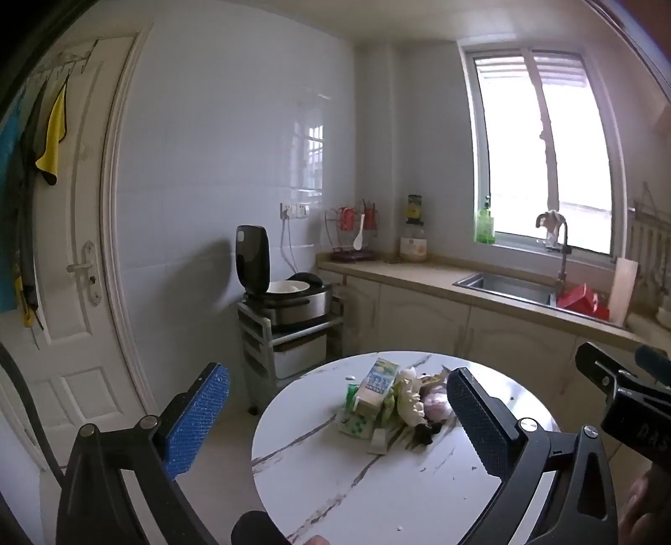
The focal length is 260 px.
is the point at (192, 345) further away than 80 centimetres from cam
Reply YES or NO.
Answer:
YES
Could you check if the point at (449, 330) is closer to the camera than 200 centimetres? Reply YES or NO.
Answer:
YES
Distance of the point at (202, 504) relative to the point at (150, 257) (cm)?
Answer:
113.8 centimetres
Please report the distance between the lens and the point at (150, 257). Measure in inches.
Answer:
39.5 inches
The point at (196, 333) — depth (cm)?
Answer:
120.6 centimetres
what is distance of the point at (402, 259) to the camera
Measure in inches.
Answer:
64.6 inches
